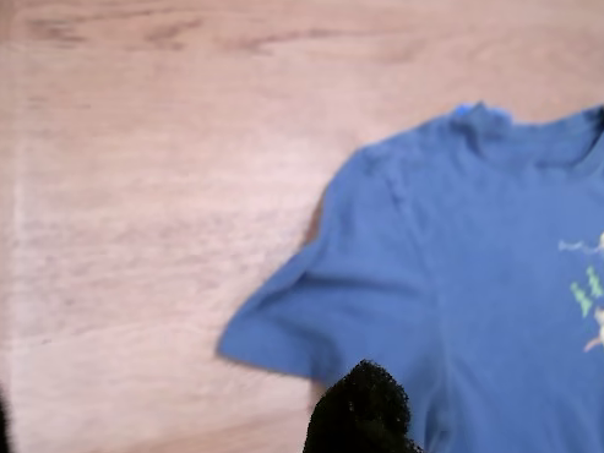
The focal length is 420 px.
Question: Is the spot at (x=534, y=4) further away from the camera than the spot at (x=344, y=192)? Return a boolean.
Answer: True

Question: need distance the spot at (x=174, y=418) to the spot at (x=297, y=320)
Answer: I get 0.099 meters.

Question: I want to know how far the spot at (x=534, y=4) is from the spot at (x=223, y=217).
Answer: Looks like 0.465 meters.

Question: I need to know: is the spot at (x=50, y=53) nearer the camera than the spot at (x=174, y=418) is? Return a boolean.
Answer: False

